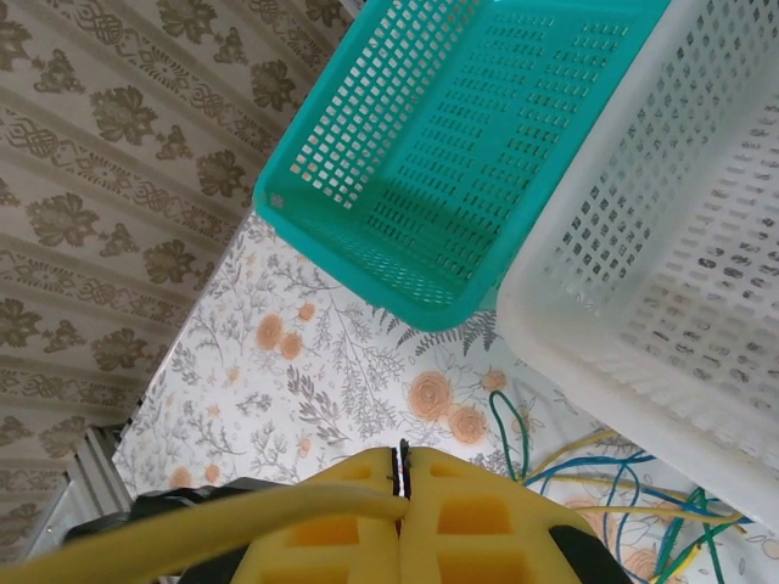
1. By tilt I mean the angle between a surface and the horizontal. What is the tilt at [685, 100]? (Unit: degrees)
76°
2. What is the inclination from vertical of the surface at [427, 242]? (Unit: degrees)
88°
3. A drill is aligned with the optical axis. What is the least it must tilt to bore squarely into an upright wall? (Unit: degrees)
51°
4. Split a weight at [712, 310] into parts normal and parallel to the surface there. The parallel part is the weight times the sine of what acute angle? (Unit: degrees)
0°
